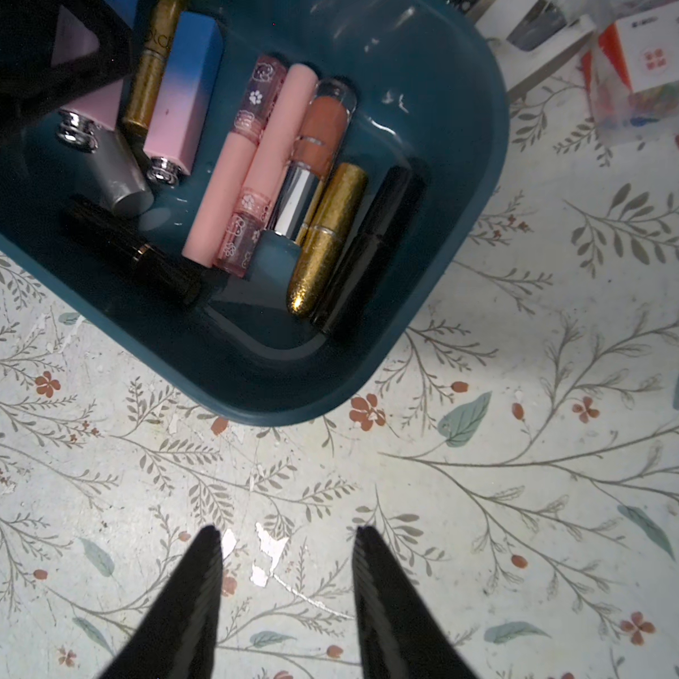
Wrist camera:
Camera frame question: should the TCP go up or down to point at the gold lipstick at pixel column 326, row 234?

up

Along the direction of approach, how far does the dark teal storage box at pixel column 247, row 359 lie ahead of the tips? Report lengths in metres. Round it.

0.11 metres

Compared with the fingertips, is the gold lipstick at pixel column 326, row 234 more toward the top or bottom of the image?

top

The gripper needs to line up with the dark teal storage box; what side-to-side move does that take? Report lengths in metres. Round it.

left by 0.03 metres

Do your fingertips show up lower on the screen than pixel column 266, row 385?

yes

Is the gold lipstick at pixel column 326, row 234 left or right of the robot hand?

right

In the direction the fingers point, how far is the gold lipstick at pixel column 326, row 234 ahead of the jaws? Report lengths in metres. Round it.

0.13 metres

